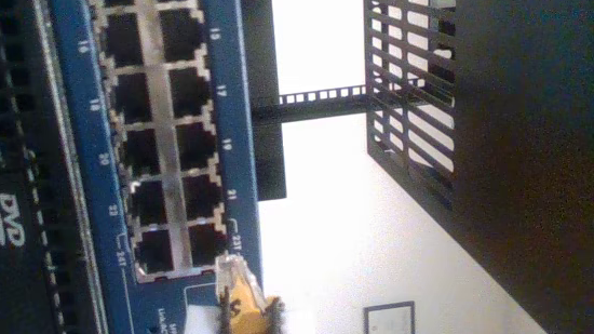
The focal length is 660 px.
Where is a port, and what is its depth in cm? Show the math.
Pixel: (189, 88)
Edge pixels: (187, 68), (193, 115)
Apparent size = sqrt((193 - 187)**2 + (115 - 68)**2) = 47 px
Real size ~ 1.2 cm
Distance from the camera = focal length * real size / apparent size = 660 * 1.2 / 47 = 16.9 cm
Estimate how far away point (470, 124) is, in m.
0.401
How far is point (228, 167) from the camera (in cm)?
17.5
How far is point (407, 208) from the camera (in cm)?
432.2
